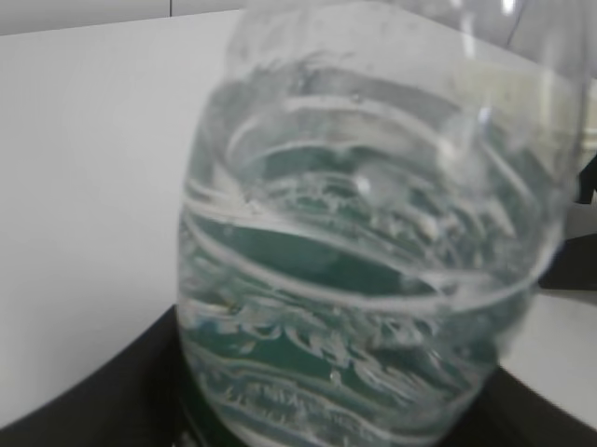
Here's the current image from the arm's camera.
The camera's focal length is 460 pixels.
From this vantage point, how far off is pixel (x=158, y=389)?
4 inches
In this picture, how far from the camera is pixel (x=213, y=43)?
16 inches
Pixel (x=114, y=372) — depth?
3 inches
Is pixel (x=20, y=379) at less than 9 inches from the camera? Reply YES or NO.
YES
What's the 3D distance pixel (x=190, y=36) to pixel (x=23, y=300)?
12 inches
